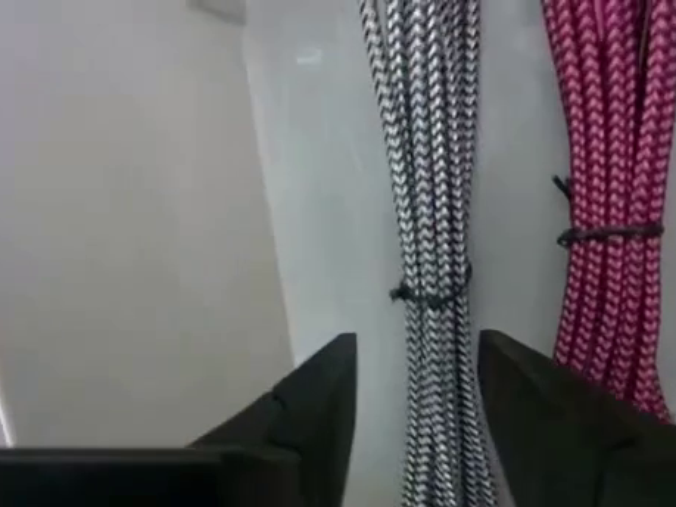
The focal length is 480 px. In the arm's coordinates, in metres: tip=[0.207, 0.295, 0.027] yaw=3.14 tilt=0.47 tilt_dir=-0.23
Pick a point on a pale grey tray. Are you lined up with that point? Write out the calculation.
Pale grey tray: at (118, 192)
Going straight down, the gripper lands at: (430, 333)
Error right in the picture ≈ -0.058 m
Error up in the picture ≈ 0.036 m
Picture right, in the arm's axes = (cos(yaw), sin(yaw)) = (cos(3.14), sin(3.14)) = (-1.000, 0.002)
Picture up, in the arm's axes = (-sin(yaw), cos(yaw)) = (-0.002, -1.000)
Move = error right * picture right + error up * picture up = -0.058 * (-1.000, 0.002) + 0.036 * (-0.002, -1.000) = (0.058, -0.036) m
Target = tip + move = (0.207, 0.295) + (0.058, -0.036) = (0.265, 0.259) m
Distance to move = sqrt(0.058^2 + (-0.036)^2) = 0.068 m
Lined up (within 0.02 m)? 0.068 >= 0.02, so no
